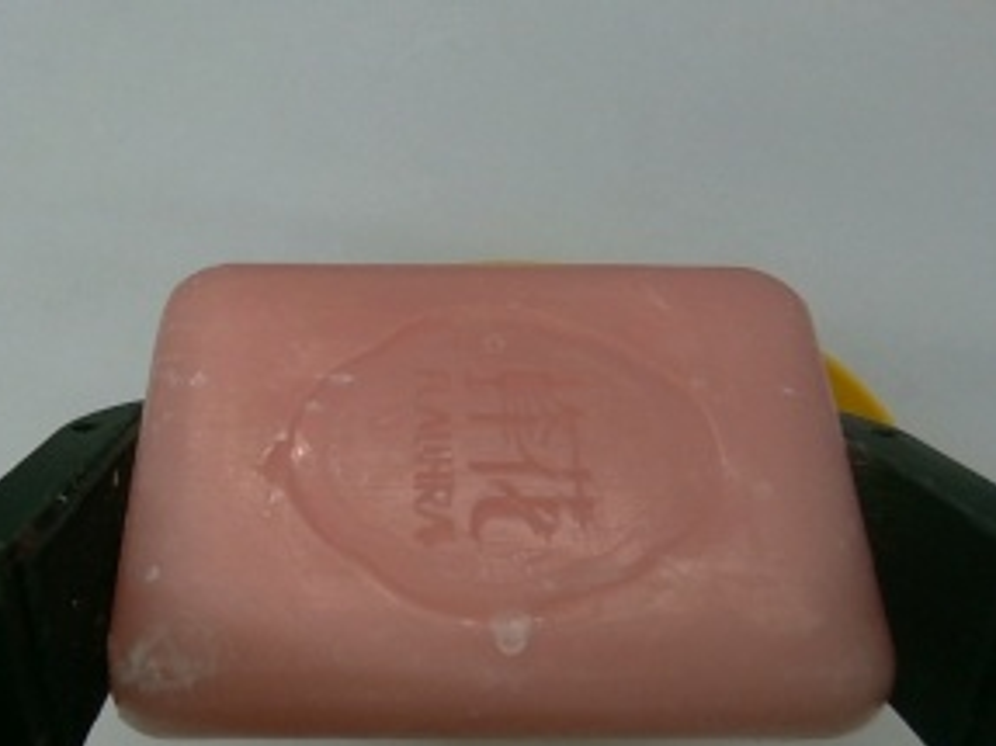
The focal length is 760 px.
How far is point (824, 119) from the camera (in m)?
0.218
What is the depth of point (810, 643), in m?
0.071
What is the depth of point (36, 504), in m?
0.073
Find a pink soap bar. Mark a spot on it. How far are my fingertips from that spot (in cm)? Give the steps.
Where the fingertips would meet: at (467, 474), depth ≈ 11.2 cm
Pink soap bar: at (498, 529), depth ≈ 7.5 cm
Forward = object depth - fingertip depth = 7.5 - 11.2 = -3.7 cm
Right of the fingertips ≈ 0.0 cm
Down from the fingertips ≈ 0.3 cm
Distance = sqrt(forward^2 + right^2 + down^2) = sqrt((-3.7)^2 + 0.0^2 + 0.3^2) = 3.7 cm
